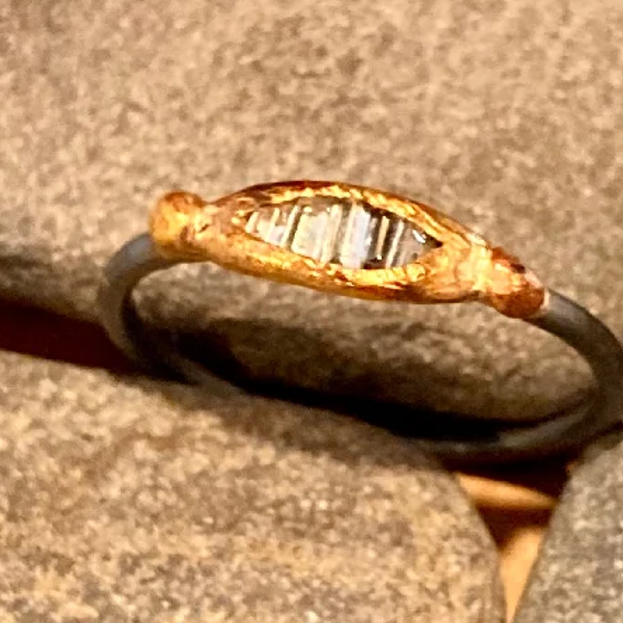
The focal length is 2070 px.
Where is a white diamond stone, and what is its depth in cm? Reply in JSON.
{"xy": [340, 233], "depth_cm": 7.4}
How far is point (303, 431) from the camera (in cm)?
8.8
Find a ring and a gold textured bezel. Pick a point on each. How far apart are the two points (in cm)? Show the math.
Ring: pixel (368, 270), depth ~ 7.3 cm
Gold textured bezel: pixel (285, 265), depth ~ 7.3 cm
Gap in the image plane ~ 0.3 cm
Depth gap = 7.3 - 7.3 = 0.0 cm
Distance = sqrt(gap in the image plane**2 + depth gap**2) = sqrt(0.3**2 + 0.0**2) = 0.3 cm
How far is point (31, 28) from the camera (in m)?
0.089
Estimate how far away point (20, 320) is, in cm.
10.8
